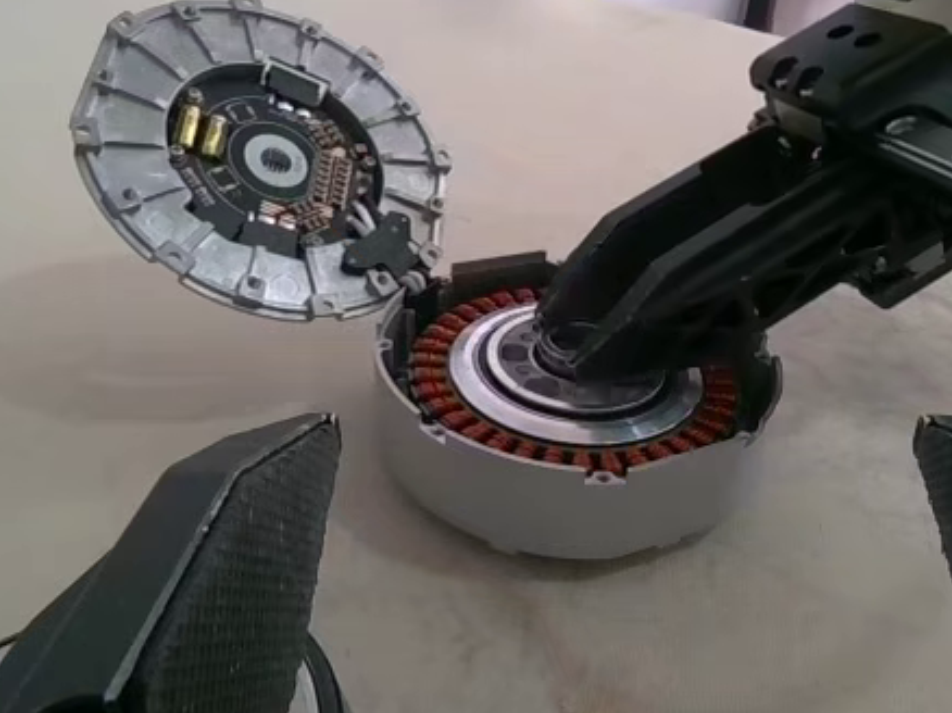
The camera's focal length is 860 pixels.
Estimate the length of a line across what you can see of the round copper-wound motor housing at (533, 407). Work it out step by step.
True size ≈ 8.2 cm
Edges: (379, 340), (739, 497)
Size in pixels = √((739 − 379)² + (497 − 340)²) = 393 px
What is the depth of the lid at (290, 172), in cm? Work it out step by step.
True size ≈ 7.5 cm
Edges: (84, 85), (439, 235)
Size in pixels = √((439 − 84)² + (235 − 85)²) = 385 px
Depth = focal length × true size / size in pixels = 860 × 7.5 / 385 = 16.8 cm
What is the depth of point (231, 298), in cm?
16.2
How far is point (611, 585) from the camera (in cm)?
17.1
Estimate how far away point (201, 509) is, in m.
0.071
